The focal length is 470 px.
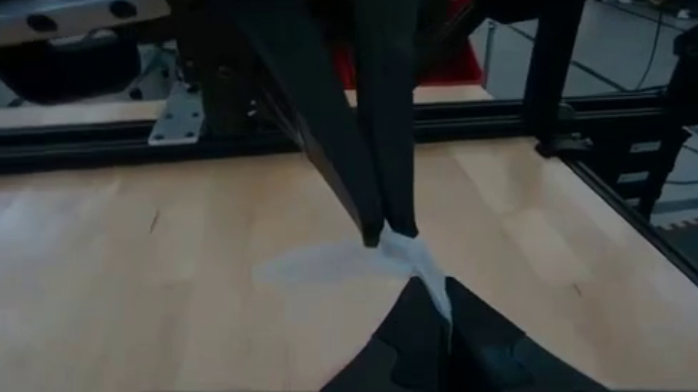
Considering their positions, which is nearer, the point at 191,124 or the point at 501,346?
the point at 501,346

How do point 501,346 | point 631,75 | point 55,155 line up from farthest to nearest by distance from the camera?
point 631,75 > point 55,155 > point 501,346

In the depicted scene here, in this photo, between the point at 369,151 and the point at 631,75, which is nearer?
the point at 369,151

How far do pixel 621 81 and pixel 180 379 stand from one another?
3.568 m

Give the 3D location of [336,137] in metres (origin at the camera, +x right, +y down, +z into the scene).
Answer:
(-0.002, -0.013, 0.104)

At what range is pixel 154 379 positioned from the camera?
0.935 ft

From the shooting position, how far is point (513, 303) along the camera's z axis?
0.327m

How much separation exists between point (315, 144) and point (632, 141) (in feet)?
2.001

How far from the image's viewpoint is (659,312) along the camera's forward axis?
1.034 ft

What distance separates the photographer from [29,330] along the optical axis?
12.67 inches

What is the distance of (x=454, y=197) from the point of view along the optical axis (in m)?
0.450

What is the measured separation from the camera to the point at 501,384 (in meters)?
0.058

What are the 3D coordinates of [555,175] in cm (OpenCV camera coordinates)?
(22.3, -2.2, 48.5)

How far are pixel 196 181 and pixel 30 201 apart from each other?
0.145 m

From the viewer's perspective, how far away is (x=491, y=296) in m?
0.335

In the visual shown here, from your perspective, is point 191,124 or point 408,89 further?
point 191,124

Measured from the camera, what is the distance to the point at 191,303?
338mm

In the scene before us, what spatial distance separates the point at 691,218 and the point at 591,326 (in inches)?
75.35

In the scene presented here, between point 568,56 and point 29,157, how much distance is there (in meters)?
0.581

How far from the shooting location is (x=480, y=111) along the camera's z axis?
1.932ft

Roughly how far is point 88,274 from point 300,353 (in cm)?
18.5

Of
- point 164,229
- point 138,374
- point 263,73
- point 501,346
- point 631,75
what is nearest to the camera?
point 501,346

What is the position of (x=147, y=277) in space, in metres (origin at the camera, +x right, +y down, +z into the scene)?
(-0.151, 0.062, 0.362)
